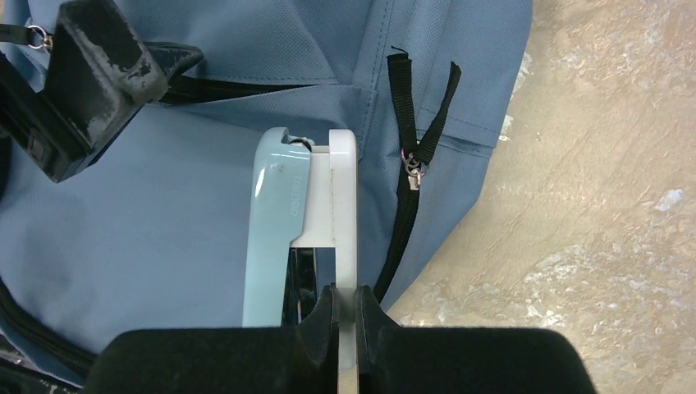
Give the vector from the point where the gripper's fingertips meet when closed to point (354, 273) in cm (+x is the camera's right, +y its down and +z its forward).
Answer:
(0.3, -0.8, -0.9)

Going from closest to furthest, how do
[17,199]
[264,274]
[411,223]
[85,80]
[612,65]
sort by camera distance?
[85,80], [264,274], [411,223], [612,65], [17,199]

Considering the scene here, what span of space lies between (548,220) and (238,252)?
0.194m

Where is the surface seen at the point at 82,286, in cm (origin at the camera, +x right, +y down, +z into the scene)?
(-18.9, 5.9, 24.5)

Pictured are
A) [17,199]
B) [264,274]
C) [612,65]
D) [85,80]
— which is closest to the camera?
[85,80]

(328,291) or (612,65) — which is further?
(612,65)

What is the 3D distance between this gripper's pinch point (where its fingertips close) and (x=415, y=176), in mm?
68

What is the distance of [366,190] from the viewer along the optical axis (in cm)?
19.3

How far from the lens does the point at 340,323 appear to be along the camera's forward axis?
5.39 inches

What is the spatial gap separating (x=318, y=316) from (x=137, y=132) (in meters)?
0.192

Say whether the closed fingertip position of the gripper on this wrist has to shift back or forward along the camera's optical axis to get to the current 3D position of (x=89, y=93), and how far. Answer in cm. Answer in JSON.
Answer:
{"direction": "back", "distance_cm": 6.0}

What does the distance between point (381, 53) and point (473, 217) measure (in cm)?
12.3

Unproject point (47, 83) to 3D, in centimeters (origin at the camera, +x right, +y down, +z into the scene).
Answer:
(-8.2, -3.2, 9.4)

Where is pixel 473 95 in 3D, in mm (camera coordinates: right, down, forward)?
(61, -55, 183)

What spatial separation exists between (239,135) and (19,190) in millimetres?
169

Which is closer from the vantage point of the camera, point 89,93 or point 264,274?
point 89,93

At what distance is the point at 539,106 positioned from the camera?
223 millimetres

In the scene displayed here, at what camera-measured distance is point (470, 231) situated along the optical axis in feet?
0.769

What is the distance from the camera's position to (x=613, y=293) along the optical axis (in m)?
0.212

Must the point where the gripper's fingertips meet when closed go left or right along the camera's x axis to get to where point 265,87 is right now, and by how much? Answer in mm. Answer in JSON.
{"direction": "left", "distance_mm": 40}

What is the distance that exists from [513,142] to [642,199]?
0.262 feet

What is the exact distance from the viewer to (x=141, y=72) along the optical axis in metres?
0.079

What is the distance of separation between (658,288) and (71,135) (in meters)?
0.290

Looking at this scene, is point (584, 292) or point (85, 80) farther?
point (584, 292)

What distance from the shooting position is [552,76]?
0.725 feet

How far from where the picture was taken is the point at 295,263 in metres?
0.142

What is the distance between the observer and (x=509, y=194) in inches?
8.97
